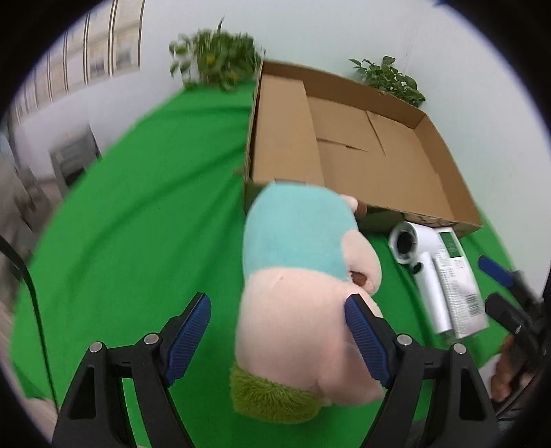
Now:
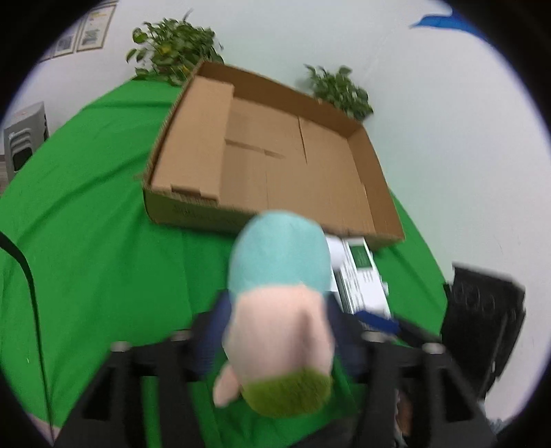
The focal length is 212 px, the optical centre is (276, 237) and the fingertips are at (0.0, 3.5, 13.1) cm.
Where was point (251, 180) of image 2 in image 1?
[340, 174]
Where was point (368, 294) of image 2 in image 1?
[462, 282]
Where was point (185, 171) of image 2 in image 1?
[283, 165]
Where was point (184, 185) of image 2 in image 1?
[288, 178]
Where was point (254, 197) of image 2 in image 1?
[345, 188]
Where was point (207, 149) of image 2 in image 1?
[299, 142]
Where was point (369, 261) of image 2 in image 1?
[459, 249]
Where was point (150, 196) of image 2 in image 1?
[251, 190]
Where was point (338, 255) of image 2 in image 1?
[431, 244]
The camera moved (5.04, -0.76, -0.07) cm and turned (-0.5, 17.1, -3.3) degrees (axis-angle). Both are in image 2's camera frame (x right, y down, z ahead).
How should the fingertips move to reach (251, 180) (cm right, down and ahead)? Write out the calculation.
Same point in image 1: (340, 174)
Lens distortion: too large to triangulate
Depth: about 32.8 cm
Right of the camera: about -3.9 cm
Down from the camera: about -9.1 cm
From the fingertips = (right, down, depth) - fingertips = (-3.9, -9.1, 32.8) - (0.0, 3.5, 13.1) = (-3.9, -12.6, 19.7) cm
Between the fingers? no
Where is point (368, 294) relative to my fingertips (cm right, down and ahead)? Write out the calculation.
Same point in image 1: (462, 282)
Lens distortion: too large to triangulate
Depth: about 26.3 cm
Right of the camera: about 12.6 cm
Down from the camera: about 7.8 cm
From the fingertips = (right, down, depth) - fingertips = (12.6, 7.8, 26.3) - (0.0, 3.5, 13.1) = (12.6, 4.3, 13.2) cm
Between the fingers? no
